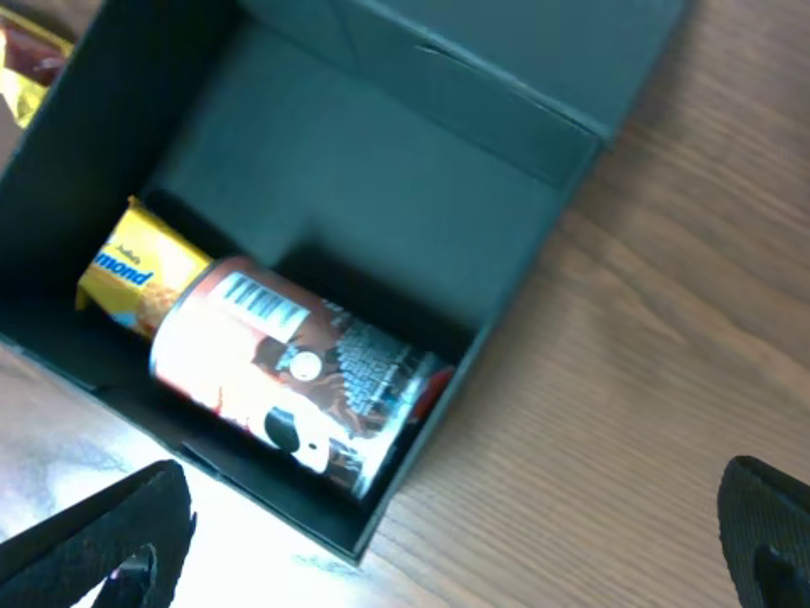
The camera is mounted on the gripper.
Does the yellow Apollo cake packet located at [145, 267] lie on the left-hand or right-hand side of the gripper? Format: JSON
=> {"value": "left"}
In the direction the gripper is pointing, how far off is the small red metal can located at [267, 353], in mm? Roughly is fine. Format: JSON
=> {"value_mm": 112}
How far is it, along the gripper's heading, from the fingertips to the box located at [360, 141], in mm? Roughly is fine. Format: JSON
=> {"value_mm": 219}
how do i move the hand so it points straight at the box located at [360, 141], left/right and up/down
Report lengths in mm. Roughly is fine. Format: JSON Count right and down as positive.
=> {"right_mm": -46, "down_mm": -29}
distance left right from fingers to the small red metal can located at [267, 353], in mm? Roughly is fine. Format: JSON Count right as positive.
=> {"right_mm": -70}
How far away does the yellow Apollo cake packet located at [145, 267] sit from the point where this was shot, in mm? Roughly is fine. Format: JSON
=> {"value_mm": 254}
